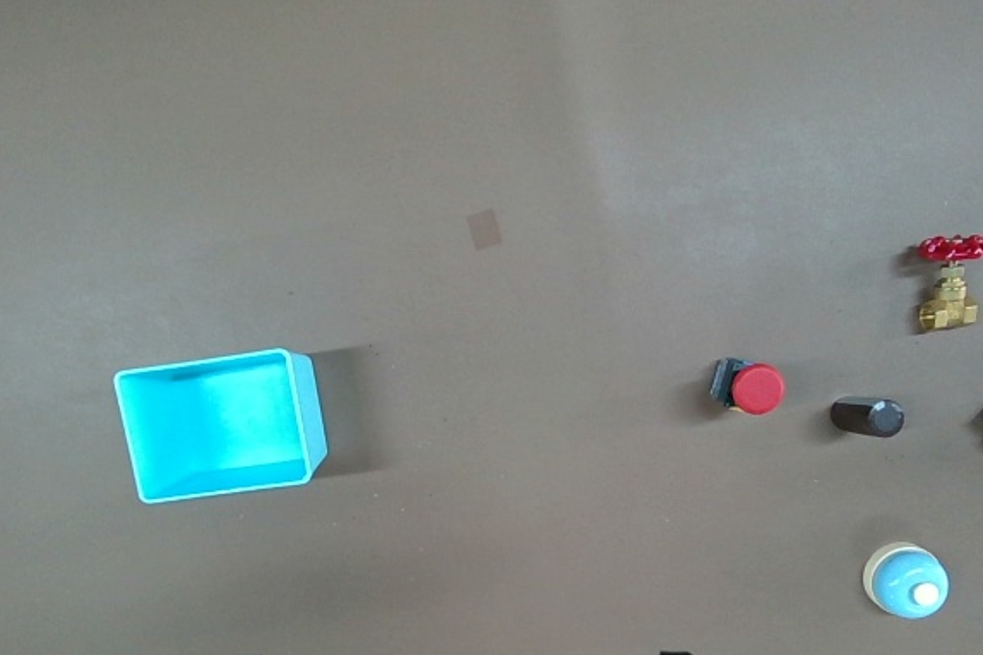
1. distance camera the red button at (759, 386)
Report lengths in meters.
0.501 m
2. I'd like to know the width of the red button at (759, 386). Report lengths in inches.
1.6 in
